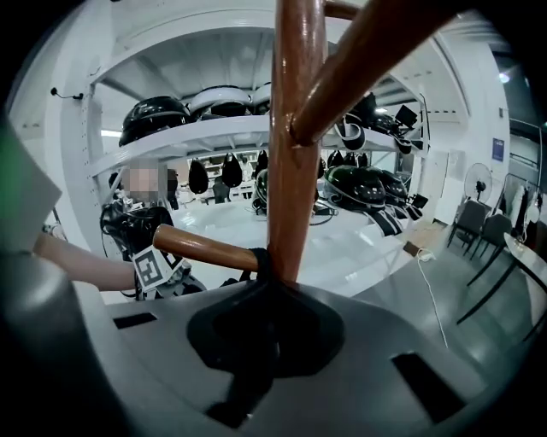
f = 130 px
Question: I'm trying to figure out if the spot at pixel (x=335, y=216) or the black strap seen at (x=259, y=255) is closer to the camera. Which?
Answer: The black strap seen at (x=259, y=255)

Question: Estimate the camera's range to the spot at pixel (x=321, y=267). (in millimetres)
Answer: 837 mm

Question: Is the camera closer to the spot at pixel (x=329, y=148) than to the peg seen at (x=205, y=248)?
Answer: Nope

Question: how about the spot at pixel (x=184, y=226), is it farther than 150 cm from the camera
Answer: Nope

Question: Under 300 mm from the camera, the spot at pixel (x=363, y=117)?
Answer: Nope

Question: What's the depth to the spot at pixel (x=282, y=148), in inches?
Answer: 3.9 in

